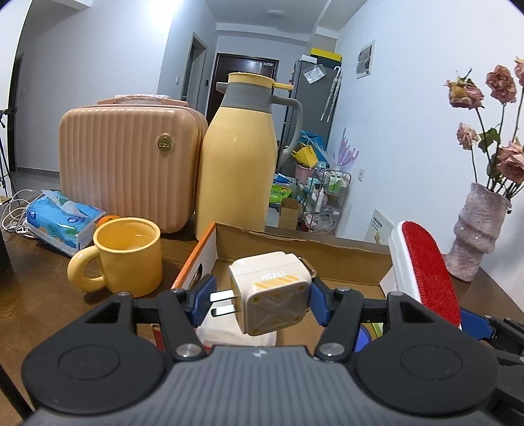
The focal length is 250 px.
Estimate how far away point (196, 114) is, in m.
0.401
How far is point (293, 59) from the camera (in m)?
3.745
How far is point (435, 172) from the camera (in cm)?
90.1
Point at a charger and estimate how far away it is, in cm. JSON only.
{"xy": [273, 292], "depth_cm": 12.1}
